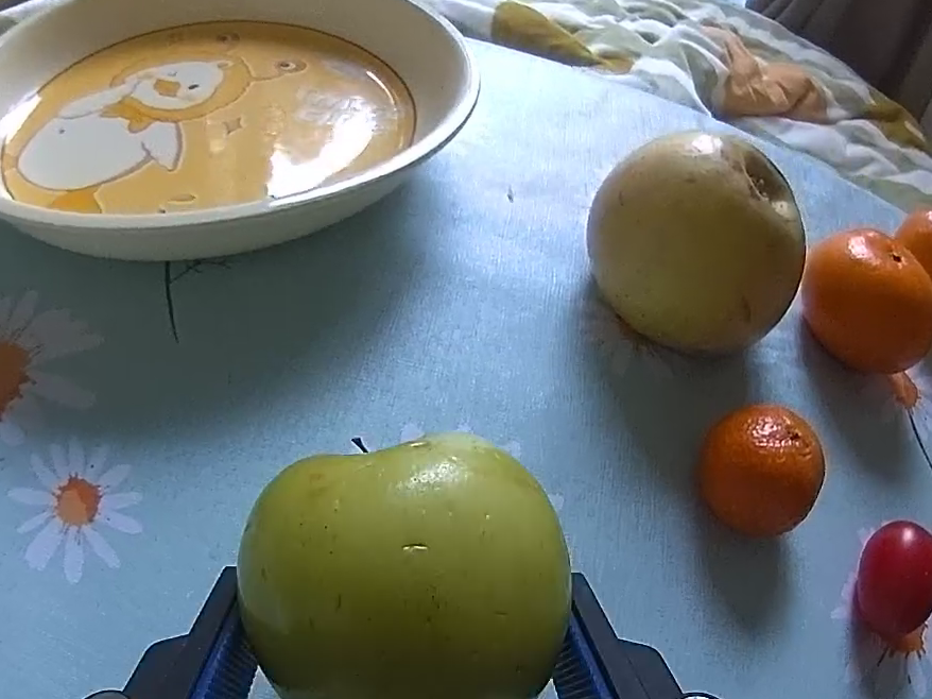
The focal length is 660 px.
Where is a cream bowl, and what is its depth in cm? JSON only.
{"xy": [105, 14], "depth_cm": 23.5}
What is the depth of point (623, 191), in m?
0.175
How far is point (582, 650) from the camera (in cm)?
9.1
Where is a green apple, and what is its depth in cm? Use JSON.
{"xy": [400, 580], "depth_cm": 8.2}
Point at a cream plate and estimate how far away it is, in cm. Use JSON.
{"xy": [200, 109], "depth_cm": 22.5}
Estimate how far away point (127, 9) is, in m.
0.241
